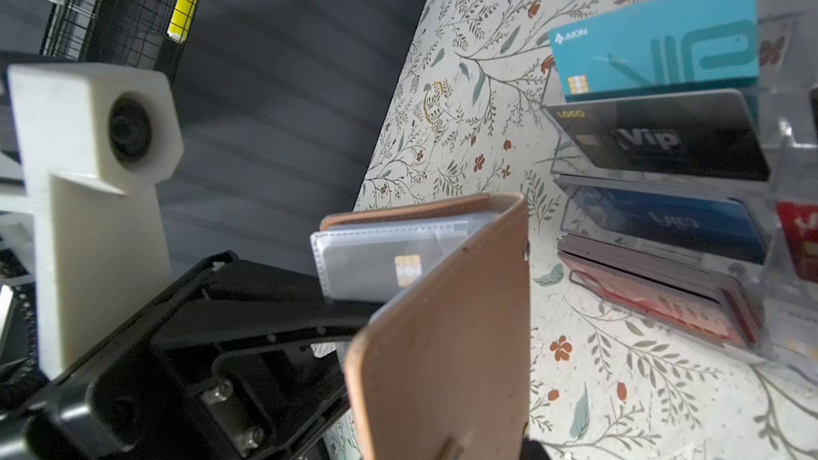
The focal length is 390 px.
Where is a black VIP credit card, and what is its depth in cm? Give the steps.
Position in the image: (689, 133)
Opposite edges: (555, 121), (757, 135)
Span in pixels = √((757 − 555)² + (135 − 121)²) = 202 px
Actual span ≈ 8.5 cm
Distance from the camera = focal length × actual span ÷ span in pixels = 390 × 8.5 ÷ 202 = 16.4 cm
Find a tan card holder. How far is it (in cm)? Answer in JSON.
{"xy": [471, 391], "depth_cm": 9.9}
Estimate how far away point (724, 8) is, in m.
0.13
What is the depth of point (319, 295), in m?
0.14
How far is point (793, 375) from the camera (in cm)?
17.0
